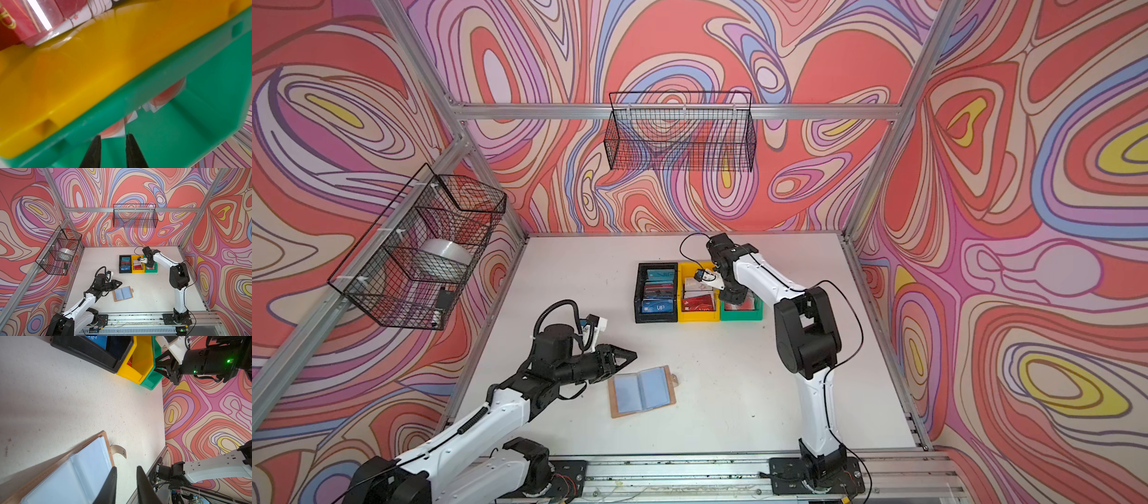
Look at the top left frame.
Q1. can u tell if the red disc seen at [168, 96] is left or right of gripper
A1. Right.

Q2. How far forward until the jaws are level with the red disc seen at [168, 96]?
A2. 6.2 centimeters.

